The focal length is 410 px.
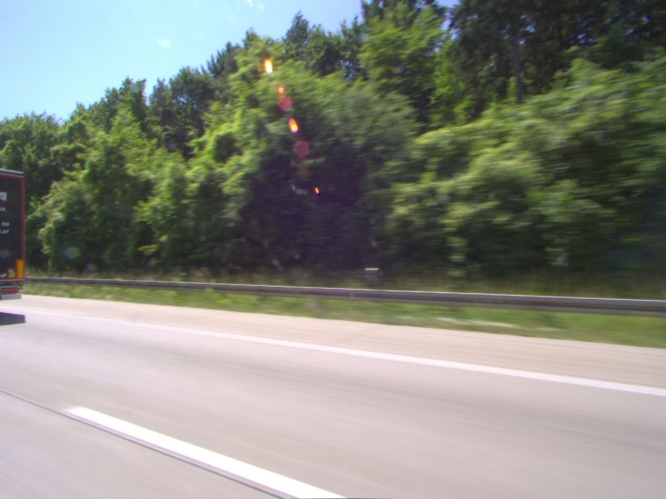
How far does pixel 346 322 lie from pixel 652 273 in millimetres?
8241

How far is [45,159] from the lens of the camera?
32849mm

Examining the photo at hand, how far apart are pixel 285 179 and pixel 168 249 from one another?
6904 millimetres

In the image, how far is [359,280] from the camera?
1477cm

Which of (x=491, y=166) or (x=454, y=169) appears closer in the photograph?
(x=491, y=166)

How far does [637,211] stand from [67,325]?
14943 millimetres

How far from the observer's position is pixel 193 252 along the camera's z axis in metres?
18.7

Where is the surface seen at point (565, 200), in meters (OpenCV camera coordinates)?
(6.50, -1.31, 11.35)

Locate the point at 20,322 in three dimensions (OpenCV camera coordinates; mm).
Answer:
(-7922, 1798, 10446)

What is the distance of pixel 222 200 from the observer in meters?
19.1

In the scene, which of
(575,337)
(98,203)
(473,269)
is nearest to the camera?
(575,337)

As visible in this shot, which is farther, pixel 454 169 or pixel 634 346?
pixel 454 169

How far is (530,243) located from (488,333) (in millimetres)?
4938

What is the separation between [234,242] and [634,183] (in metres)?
14.0

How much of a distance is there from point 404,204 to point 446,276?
294 centimetres

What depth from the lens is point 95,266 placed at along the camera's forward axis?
2445 cm

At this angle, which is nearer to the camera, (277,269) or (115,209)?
(277,269)

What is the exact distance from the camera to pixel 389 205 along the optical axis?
1506 cm

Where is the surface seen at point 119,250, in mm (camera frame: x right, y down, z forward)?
(-11979, 50, 23121)

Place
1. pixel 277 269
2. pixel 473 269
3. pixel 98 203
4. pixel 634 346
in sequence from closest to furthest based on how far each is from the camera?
pixel 634 346 < pixel 473 269 < pixel 277 269 < pixel 98 203

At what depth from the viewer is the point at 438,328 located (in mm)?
9209

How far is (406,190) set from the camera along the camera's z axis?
13921 millimetres

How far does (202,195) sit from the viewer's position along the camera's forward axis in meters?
19.6
